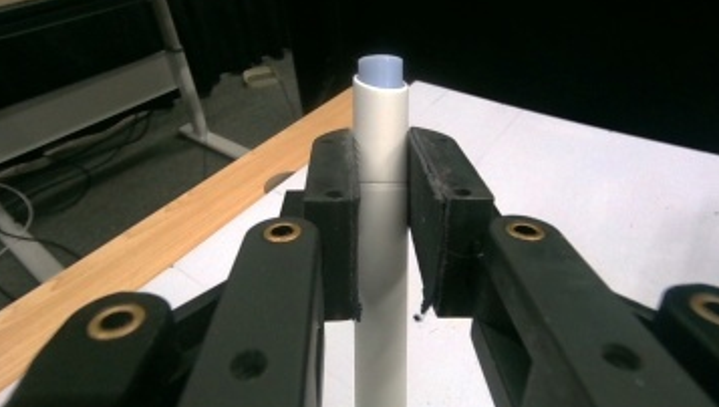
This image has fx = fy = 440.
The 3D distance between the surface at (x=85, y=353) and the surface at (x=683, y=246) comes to 16.5 inches.
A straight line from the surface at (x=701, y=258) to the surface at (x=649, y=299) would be 2.7 inches long.
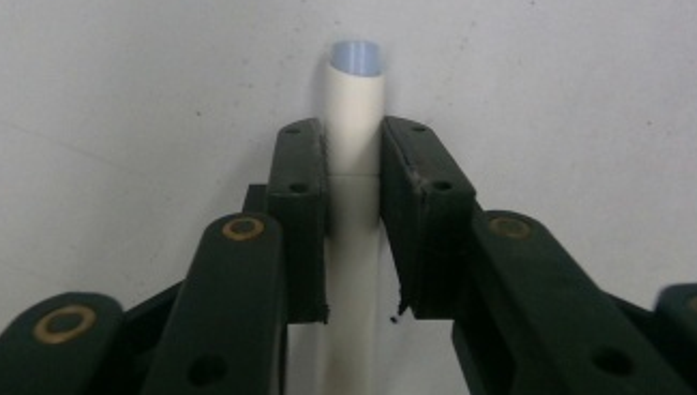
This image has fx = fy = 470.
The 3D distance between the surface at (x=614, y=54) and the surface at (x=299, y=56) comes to 2.9 inches.
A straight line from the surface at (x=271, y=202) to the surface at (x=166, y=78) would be 2.0 inches long.
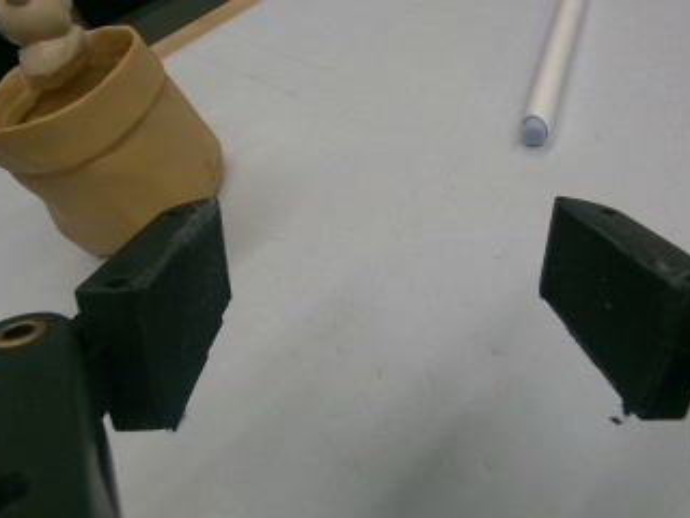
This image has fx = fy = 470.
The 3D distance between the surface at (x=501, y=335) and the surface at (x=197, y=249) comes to 4.0 inches.
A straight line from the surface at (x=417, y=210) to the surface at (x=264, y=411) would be 4.0 inches long.
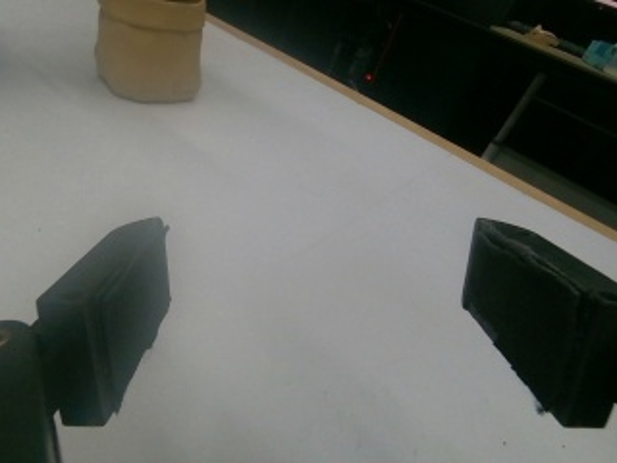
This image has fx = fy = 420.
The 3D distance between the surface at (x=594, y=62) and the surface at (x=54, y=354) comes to 53.2 inches.
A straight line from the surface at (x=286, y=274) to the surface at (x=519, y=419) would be 5.0 inches long.
